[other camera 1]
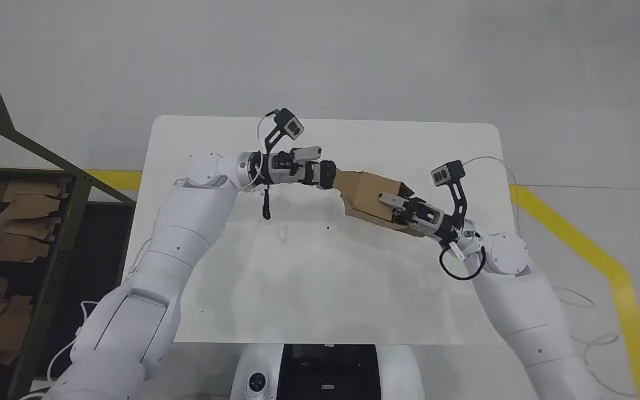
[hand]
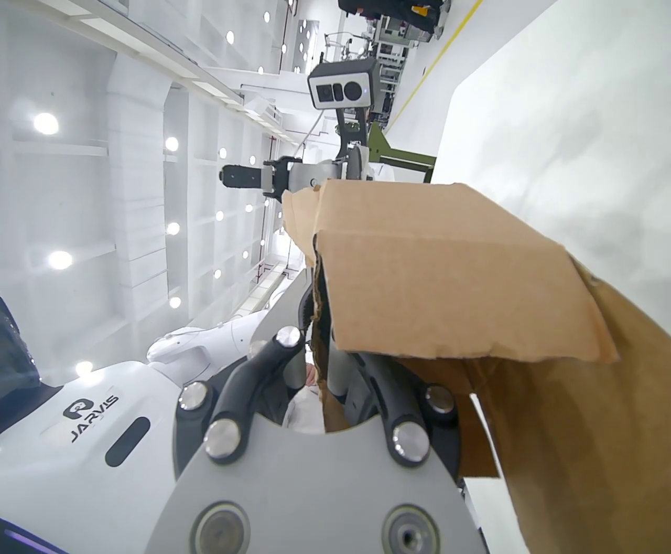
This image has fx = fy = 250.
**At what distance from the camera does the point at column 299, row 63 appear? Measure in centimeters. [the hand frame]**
507.5

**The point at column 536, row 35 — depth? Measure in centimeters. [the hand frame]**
27.6

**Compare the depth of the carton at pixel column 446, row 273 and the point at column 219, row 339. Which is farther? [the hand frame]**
point at column 219, row 339

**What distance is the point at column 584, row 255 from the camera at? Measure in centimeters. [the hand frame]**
19.9

